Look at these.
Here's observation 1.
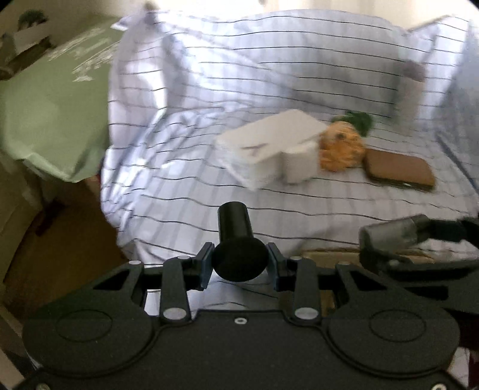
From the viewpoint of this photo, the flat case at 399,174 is 12 inches away.
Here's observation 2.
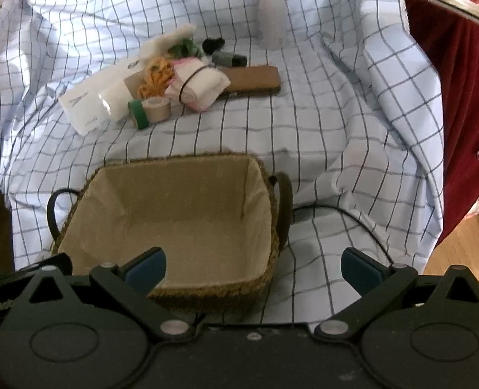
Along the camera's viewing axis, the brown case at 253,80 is 16 inches out.
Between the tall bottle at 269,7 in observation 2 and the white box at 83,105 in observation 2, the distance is 16 inches.
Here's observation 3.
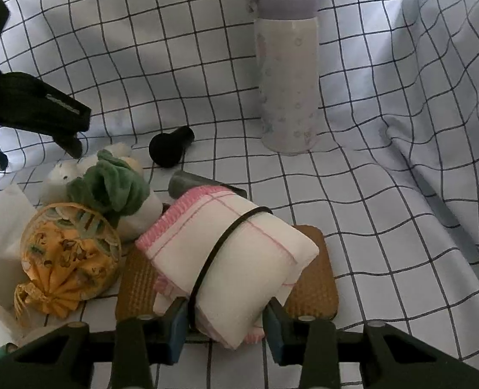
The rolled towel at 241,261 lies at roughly 5 inches from the camera.
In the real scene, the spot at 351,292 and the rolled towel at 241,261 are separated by 4 inches, point to point.
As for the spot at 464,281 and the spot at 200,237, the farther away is the spot at 464,281.
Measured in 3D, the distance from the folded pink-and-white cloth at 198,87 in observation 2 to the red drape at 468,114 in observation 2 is 15 inches.
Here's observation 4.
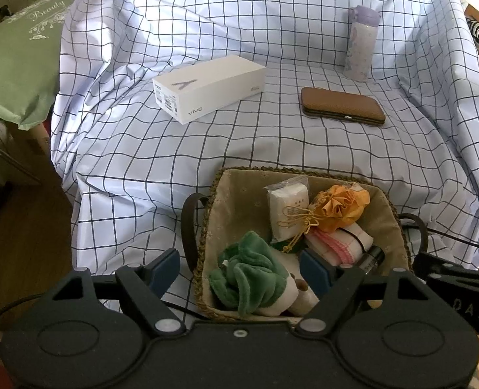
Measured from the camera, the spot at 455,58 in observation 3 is 9 inches away.
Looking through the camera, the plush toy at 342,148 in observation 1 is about 13 inches away.
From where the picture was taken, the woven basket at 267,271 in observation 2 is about 9 inches away.
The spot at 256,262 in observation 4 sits 8 inches from the camera.
